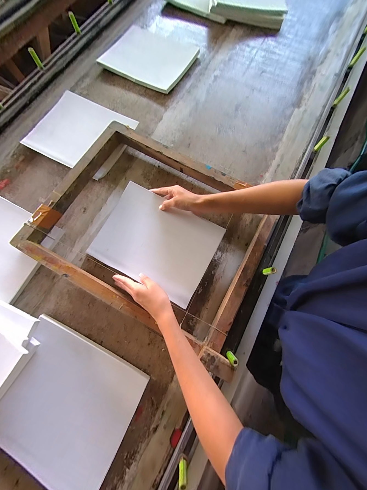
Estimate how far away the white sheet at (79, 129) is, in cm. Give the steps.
Edges: (20, 143), (138, 123)
Real size ≈ 34.9 cm
Apparent size = √((138 − 20)² + (143 − 123)²) = 120 px
Focal length ≈ 180 px
Depth = focal length × real size / apparent size = 180 × 34.9 / 120 = 52.4 cm
